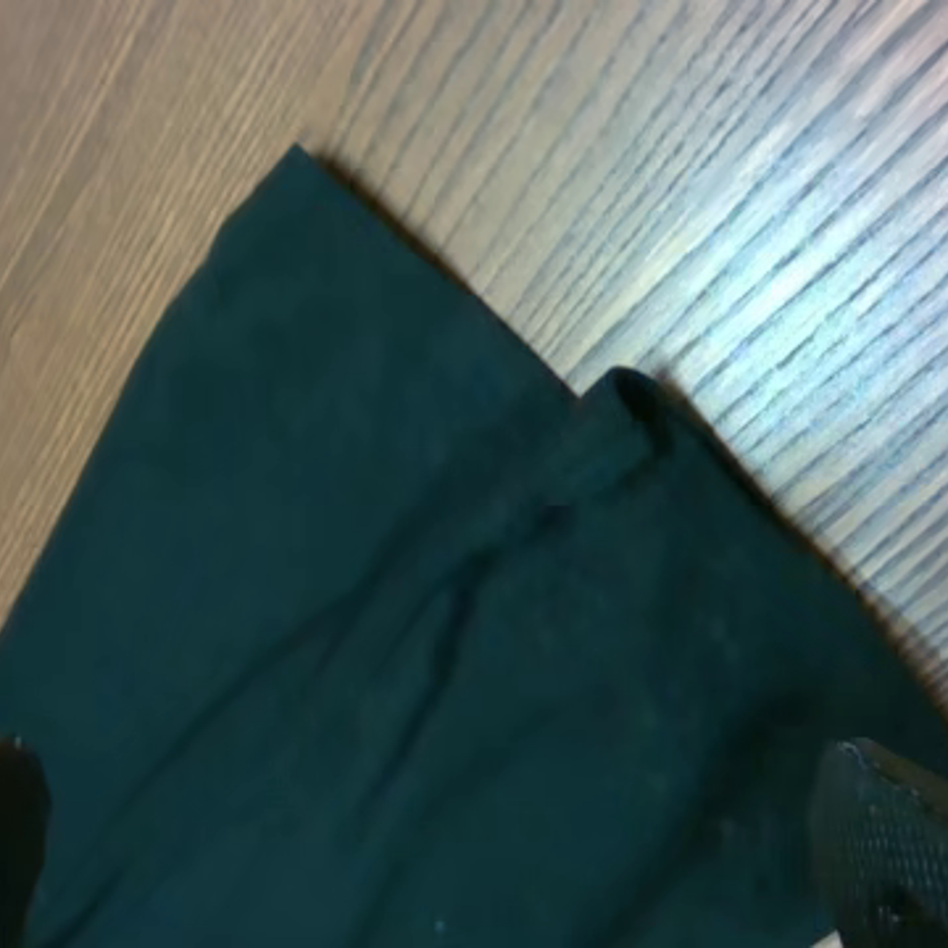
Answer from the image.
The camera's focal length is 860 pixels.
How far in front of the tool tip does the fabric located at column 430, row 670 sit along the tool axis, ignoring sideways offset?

0.146 meters.

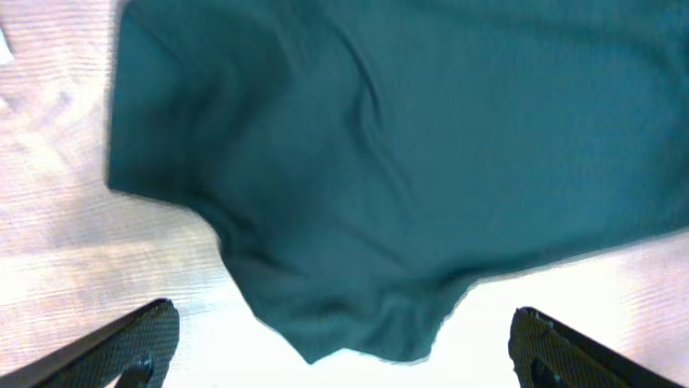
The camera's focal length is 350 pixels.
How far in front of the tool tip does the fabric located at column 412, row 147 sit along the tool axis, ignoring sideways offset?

0.224 meters.

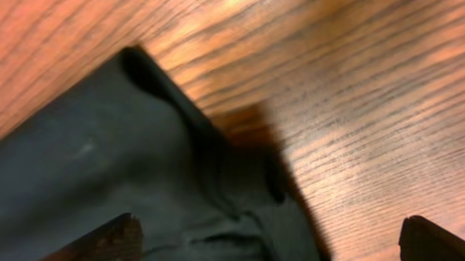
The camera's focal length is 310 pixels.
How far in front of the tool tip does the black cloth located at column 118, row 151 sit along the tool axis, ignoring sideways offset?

0.072 meters.

